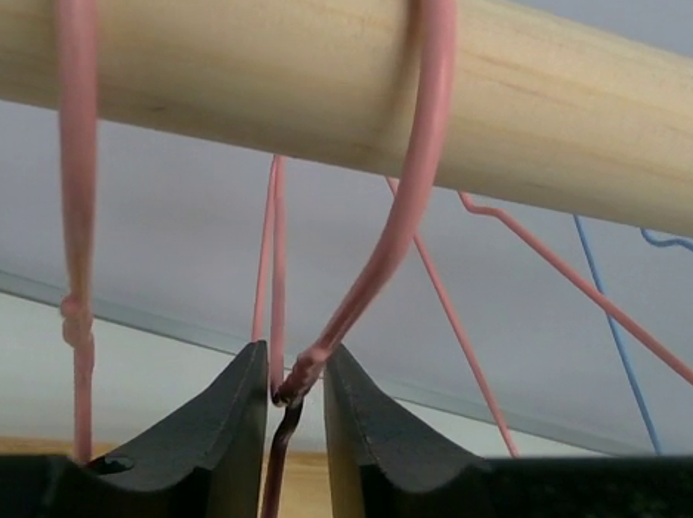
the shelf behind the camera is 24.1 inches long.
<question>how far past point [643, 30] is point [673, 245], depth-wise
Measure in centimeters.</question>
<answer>14.0</answer>
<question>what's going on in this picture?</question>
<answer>a dark two-fingered gripper is up close to pink and blue wire hangers hanging from a wooden rod.</answer>
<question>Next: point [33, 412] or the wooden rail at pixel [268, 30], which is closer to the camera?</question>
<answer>wooden rail at pixel [268, 30]</answer>
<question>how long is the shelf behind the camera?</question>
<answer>the shelf is 24.1 inches long.</answer>
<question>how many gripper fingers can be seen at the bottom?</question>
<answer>there are two gripper fingers.</answer>
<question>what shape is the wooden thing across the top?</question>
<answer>it's a long round cylinder.</answer>
